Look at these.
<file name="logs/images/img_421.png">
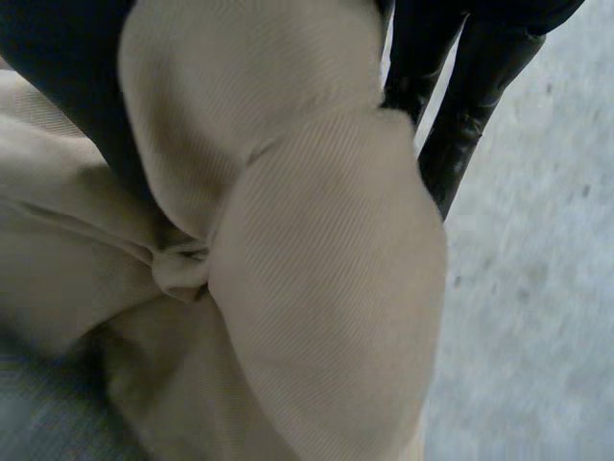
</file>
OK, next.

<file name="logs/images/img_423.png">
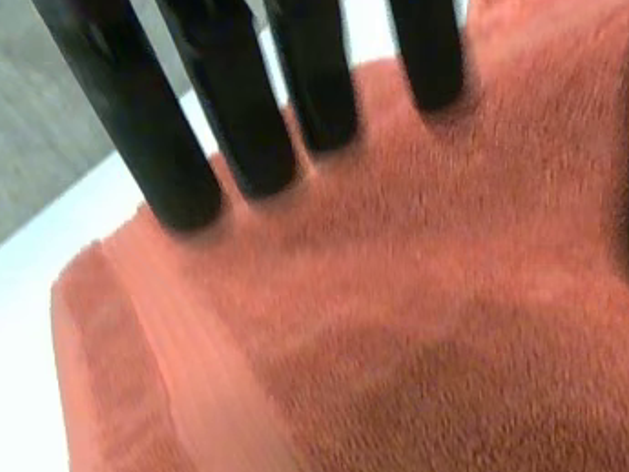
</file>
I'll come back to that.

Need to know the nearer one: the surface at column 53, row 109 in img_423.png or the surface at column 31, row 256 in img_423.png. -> The surface at column 31, row 256 in img_423.png.
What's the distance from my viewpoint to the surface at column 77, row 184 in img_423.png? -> 667 millimeters.
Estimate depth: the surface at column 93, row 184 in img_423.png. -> 635 millimeters.
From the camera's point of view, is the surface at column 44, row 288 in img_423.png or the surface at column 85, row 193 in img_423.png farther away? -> The surface at column 85, row 193 in img_423.png.
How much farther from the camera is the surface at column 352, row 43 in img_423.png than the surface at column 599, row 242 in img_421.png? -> 107 millimeters.
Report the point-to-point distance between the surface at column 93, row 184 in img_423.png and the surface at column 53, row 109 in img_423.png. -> 84 millimeters.
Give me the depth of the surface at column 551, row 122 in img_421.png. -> 461 millimeters.
